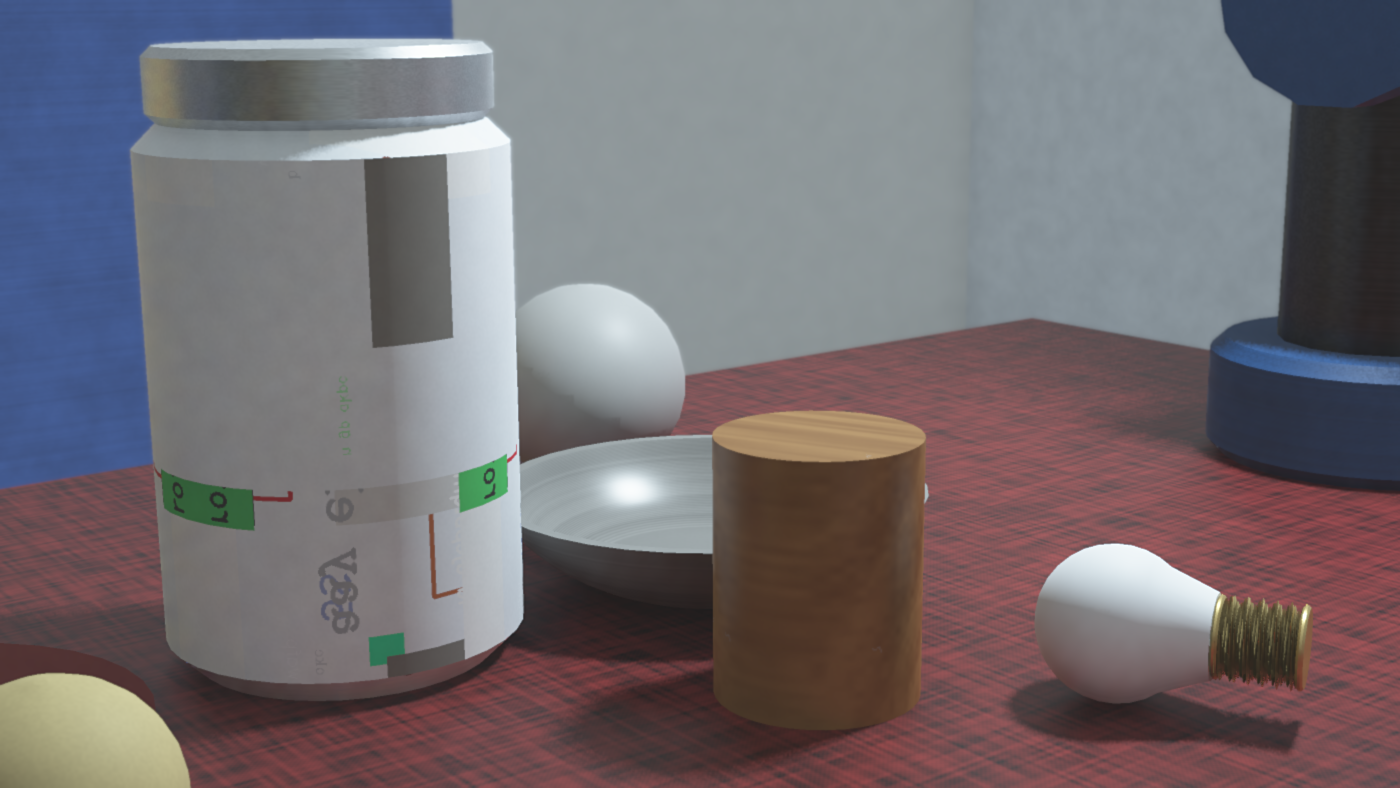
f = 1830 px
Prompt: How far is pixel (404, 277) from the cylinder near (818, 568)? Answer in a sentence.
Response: I'd say 9.5cm.

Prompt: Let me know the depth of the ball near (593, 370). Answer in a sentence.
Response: I'd say 49.2cm.

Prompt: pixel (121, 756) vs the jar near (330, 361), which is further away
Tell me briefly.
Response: The jar near (330, 361), I'd say.

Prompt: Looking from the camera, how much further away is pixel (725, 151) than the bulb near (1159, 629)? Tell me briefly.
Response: Close to 381.3cm.

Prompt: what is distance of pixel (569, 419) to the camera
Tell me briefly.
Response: 49.3cm, roughly.

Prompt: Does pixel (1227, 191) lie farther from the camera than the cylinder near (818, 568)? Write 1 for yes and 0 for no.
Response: 1

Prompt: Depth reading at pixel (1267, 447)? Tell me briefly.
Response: Estimated at 52.2cm.

